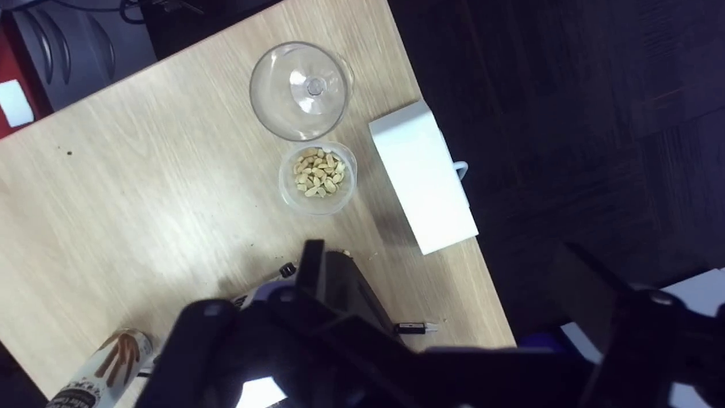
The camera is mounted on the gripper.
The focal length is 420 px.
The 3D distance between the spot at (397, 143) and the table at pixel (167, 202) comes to 34.9 cm.
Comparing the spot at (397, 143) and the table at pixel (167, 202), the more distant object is the table at pixel (167, 202).
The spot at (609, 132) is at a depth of 142.5 cm.
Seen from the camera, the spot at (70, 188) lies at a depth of 61.0 cm.
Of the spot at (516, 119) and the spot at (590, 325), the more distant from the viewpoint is the spot at (516, 119).
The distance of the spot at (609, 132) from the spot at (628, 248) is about 45.7 cm.
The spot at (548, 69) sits 135.7 cm from the camera.
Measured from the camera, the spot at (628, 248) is 157.0 cm away.
